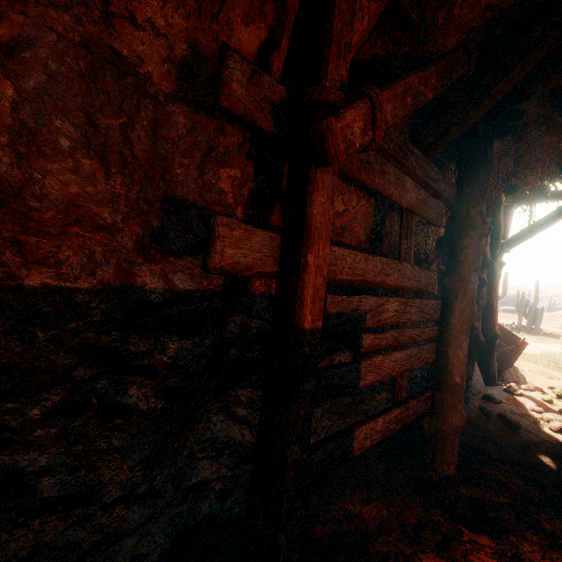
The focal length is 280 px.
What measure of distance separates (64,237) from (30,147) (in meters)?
0.34

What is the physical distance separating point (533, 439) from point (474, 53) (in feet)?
16.7

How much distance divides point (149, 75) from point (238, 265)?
0.96 meters

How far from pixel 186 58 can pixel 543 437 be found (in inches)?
245

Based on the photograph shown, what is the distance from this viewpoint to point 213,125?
1.43 meters

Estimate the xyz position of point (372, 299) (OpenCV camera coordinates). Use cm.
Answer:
(70, 15, 216)

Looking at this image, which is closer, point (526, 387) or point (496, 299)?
point (496, 299)

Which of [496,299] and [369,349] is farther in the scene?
[496,299]

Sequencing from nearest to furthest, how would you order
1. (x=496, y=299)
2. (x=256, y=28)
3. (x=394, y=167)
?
(x=256, y=28), (x=394, y=167), (x=496, y=299)

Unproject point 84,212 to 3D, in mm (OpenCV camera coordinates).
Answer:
(-846, -297, 1211)

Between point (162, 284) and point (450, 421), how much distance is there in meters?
3.29

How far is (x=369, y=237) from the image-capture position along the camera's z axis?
2.93 m

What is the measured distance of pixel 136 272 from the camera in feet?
4.74

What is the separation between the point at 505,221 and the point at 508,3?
5795 millimetres

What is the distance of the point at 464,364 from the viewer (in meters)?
3.04

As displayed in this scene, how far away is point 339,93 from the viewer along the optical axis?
1.30m

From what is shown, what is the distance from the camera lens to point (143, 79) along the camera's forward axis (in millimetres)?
1273

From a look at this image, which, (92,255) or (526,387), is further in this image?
(526,387)

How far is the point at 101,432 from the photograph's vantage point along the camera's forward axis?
1539 mm

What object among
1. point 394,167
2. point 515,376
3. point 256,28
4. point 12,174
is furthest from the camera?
point 515,376

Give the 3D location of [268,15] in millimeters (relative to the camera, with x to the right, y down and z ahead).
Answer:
(-57, -1193, 1262)

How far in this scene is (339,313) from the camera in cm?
188

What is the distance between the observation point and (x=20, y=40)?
96 cm
